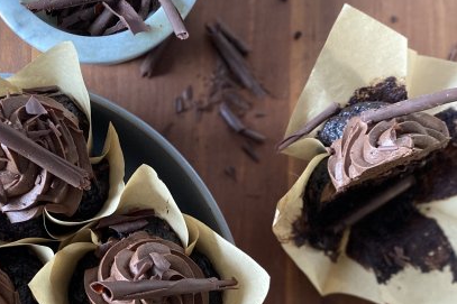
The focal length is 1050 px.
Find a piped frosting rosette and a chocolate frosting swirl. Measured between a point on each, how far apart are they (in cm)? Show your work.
Piped frosting rosette: at (152, 292), depth ≈ 46.2 cm
Chocolate frosting swirl: at (16, 169), depth ≈ 47.8 cm
Offset across the image ≈ 8.3 cm
Depth offset = 47.8 - 46.2 = 1.6 cm
Total distance = √(offset across the image² + depth offset²) = √(8.3² + 1.6²) = 8.5 cm
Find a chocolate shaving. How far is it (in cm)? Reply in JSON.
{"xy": [14, 139], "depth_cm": 46.4}
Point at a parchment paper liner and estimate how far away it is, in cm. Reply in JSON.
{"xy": [192, 239], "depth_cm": 51.2}
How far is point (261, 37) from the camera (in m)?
0.59
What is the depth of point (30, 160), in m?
0.48
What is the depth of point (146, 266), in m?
0.47
